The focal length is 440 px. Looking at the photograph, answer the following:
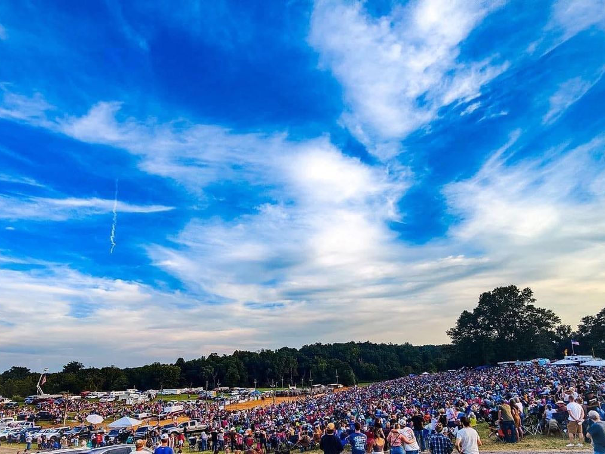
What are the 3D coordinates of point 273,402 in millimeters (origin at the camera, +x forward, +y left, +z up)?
(72232, 4787, -28931)

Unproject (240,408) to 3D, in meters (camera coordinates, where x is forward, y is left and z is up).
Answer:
(66.71, 9.41, -27.67)

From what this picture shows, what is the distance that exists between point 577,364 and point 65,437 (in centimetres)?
4997

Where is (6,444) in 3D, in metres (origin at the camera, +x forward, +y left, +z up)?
(37.95, 25.25, -18.63)

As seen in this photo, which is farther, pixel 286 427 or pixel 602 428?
pixel 286 427

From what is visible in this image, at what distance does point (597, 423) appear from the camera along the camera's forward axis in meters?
9.20

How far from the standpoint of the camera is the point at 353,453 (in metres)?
11.7

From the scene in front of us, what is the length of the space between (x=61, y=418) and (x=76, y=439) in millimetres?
24546

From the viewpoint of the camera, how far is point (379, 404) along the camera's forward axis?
31.1 meters

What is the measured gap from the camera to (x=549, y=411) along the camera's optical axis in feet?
53.6

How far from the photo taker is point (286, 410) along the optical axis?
1718 inches

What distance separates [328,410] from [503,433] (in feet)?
68.6

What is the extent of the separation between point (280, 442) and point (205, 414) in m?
32.5

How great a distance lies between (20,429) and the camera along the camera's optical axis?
40.8 m

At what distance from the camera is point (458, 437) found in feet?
29.1

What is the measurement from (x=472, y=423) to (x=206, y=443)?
633 inches

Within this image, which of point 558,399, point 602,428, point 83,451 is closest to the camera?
point 602,428

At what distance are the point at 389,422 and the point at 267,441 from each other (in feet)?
22.2

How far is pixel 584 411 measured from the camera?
1499 cm

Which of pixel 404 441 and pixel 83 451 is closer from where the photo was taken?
pixel 404 441

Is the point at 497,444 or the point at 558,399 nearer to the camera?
the point at 497,444

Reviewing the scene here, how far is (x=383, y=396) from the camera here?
4386 cm

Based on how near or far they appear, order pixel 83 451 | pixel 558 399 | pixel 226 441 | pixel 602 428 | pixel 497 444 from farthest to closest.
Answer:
pixel 226 441, pixel 558 399, pixel 497 444, pixel 83 451, pixel 602 428
